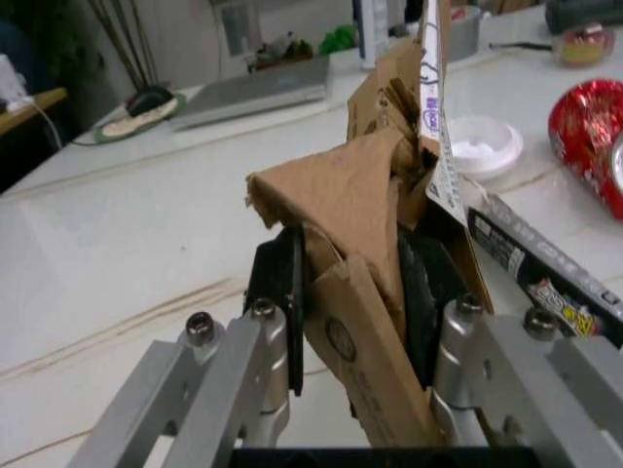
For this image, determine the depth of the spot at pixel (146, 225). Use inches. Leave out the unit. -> 15.7
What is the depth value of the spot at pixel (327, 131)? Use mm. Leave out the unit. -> 468
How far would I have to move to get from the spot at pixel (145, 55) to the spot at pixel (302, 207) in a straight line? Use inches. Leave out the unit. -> 104.6
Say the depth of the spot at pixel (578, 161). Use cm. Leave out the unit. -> 28.5
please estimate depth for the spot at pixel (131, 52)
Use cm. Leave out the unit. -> 222.9
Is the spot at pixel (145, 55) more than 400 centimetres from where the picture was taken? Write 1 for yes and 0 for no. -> 0
